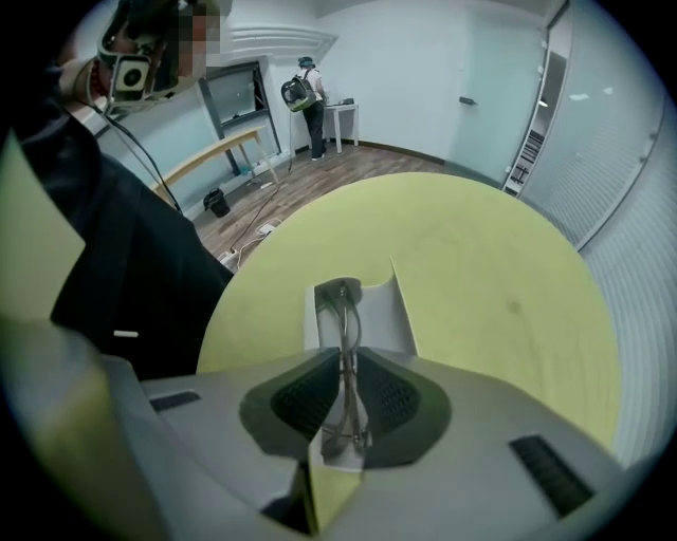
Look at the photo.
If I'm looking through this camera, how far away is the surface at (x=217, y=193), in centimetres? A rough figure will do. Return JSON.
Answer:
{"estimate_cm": 153}
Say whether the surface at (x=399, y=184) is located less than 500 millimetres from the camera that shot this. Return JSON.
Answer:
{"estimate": true}
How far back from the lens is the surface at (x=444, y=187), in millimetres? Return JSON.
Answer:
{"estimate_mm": 294}
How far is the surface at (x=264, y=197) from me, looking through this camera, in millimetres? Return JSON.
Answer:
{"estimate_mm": 1726}
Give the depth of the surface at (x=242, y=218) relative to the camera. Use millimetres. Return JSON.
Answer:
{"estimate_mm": 1531}
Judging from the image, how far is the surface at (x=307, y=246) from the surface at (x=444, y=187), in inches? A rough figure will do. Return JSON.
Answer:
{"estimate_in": 13}
